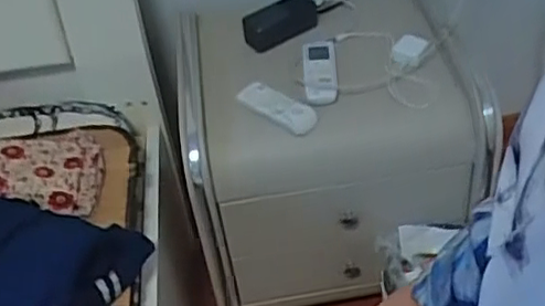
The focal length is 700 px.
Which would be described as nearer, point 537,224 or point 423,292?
point 537,224

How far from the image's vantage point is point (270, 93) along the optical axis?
3.643 ft

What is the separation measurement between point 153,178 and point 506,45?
0.768 m

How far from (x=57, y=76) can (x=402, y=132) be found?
59.6 centimetres

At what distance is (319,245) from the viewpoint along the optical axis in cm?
120.0

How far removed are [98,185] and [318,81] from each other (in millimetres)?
394

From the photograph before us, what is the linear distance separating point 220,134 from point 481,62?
1.848ft

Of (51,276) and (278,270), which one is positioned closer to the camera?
(51,276)

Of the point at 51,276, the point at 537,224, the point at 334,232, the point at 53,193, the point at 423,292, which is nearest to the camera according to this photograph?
the point at 537,224

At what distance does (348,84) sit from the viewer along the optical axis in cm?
114.6

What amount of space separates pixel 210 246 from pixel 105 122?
289 millimetres

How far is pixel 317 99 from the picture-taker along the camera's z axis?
44.77 inches

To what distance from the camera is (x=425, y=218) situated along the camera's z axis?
3.929 feet

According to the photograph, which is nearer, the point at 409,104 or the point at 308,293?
the point at 409,104

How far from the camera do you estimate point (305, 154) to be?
109.9 centimetres

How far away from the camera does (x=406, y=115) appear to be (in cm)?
113.6

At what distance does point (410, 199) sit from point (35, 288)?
24.10 inches

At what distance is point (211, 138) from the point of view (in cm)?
113.6

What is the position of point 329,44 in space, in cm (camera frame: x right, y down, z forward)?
(10.0, -19.0, 123.3)

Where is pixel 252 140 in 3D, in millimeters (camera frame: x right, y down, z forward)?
(-32, -19, 1103)

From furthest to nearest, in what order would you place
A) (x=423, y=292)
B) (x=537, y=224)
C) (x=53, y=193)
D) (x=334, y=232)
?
(x=334, y=232) → (x=53, y=193) → (x=423, y=292) → (x=537, y=224)

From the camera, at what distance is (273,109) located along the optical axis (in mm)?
1102

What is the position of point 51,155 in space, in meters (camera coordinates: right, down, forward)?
(-0.345, 0.003, 1.116)
